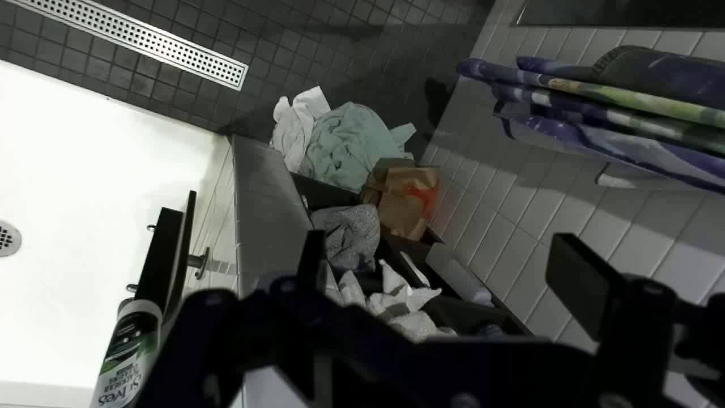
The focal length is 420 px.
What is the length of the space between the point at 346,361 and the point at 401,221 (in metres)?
1.044

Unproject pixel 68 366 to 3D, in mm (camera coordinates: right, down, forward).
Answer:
(-973, 538, 1375)

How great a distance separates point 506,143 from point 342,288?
2.289 feet

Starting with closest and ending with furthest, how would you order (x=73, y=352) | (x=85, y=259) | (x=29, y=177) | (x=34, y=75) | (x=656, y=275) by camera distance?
(x=656, y=275) → (x=34, y=75) → (x=29, y=177) → (x=85, y=259) → (x=73, y=352)

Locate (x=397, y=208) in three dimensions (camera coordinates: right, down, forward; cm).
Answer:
(9.5, 1.2, 114.0)

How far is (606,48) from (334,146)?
2.390 ft

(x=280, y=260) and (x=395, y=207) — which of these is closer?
(x=280, y=260)

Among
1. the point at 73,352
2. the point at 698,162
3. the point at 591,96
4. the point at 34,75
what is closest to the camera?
the point at 698,162

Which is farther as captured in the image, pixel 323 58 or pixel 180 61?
pixel 323 58

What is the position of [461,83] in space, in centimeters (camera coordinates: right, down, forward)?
(33.6, -40.9, 141.0)

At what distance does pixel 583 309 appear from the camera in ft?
0.444

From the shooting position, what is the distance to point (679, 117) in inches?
24.66

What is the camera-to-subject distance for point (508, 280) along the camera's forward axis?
0.935 meters

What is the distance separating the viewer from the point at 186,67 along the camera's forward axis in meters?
1.117

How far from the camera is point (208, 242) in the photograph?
96.1 cm

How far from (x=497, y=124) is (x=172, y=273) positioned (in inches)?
36.55

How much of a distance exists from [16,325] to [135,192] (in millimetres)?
570

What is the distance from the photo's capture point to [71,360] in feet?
4.495

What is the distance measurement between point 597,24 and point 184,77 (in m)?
1.050

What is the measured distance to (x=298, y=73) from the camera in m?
1.222

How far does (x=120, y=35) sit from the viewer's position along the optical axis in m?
1.041

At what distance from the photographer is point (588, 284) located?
0.133 metres

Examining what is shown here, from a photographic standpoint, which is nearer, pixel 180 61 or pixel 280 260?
pixel 280 260
